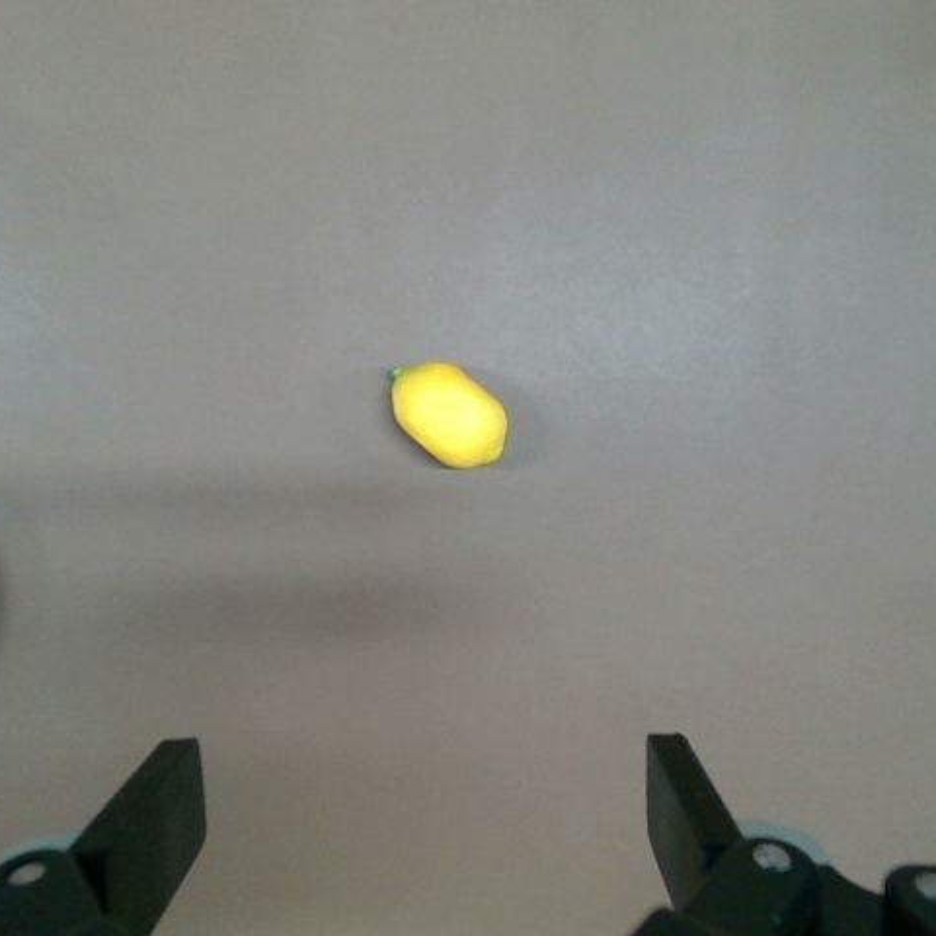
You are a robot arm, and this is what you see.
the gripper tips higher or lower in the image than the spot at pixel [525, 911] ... higher
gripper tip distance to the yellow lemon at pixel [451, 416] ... 34 cm
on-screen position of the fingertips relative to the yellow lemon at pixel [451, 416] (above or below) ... below
